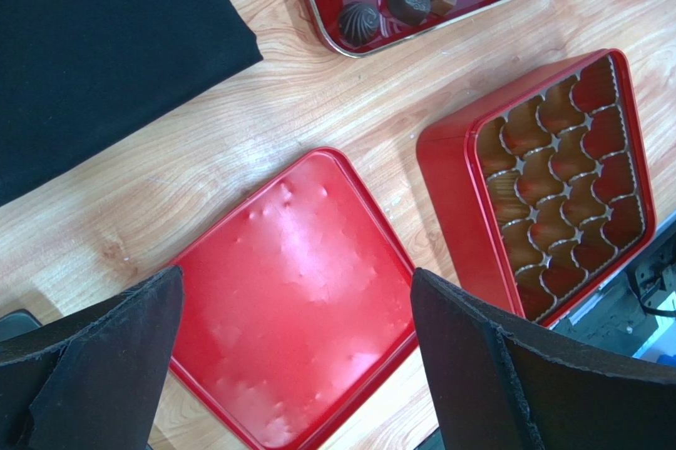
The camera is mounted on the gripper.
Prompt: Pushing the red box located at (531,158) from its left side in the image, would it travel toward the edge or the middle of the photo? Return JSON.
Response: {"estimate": "the edge"}

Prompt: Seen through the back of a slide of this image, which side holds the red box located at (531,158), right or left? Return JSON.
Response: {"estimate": "left"}

